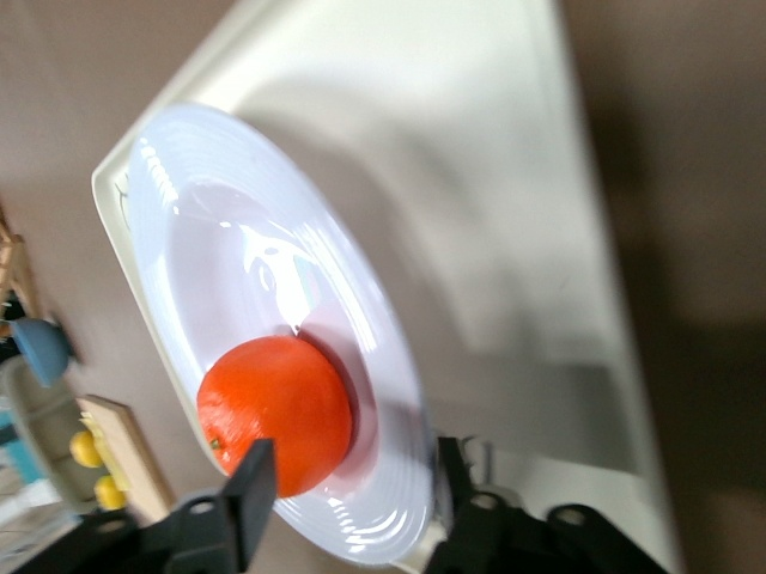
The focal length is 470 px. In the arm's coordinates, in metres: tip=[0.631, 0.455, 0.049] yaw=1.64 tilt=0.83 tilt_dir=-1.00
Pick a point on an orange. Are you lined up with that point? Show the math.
Orange: pixel (275, 389)
Where the gripper would land, going straight down: (430, 397)
Error right in the image ≈ -0.044 m
Error up in the image ≈ 0.008 m
Image right, in the arm's axes = (cos(yaw), sin(yaw)) = (cos(1.64), sin(1.64)) = (-0.069, 0.998)
Image up, in the arm's axes = (-sin(yaw), cos(yaw)) = (-0.998, -0.069)
Move = error right × image right + error up × image up = -0.044 × (-0.069, 0.998) + 0.008 × (-0.998, -0.069) = (-0.005, -0.044) m
New position = tip + move = (0.631, 0.455) + (-0.005, -0.044) = (0.626, 0.411) m
Length of the move = √((-0.005)² + (-0.044)²) = 0.044 m
Lined up (within 0.02 m)? 0.044 ≥ 0.02, so no
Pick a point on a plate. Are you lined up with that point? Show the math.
Plate: pixel (245, 256)
Where the gripper would land, going straight down: (430, 397)
Error right in the image ≈ -0.101 m
Error up in the image ≈ 0.040 m
Image right, in the arm's axes = (cos(yaw), sin(yaw)) = (cos(1.64), sin(1.64)) = (-0.069, 0.998)
Image up, in the arm's axes = (-sin(yaw), cos(yaw)) = (-0.998, -0.069)
Move = error right × image right + error up × image up = -0.101 × (-0.069, 0.998) + 0.040 × (-0.998, -0.069) = (-0.033, -0.104) m
New position = tip + move = (0.631, 0.455) + (-0.033, -0.104) = (0.598, 0.351) m
Length of the move = √((-0.033)² + (-0.104)²) = 0.109 m
Lined up (within 0.02 m)? 0.109 ≥ 0.02, so no
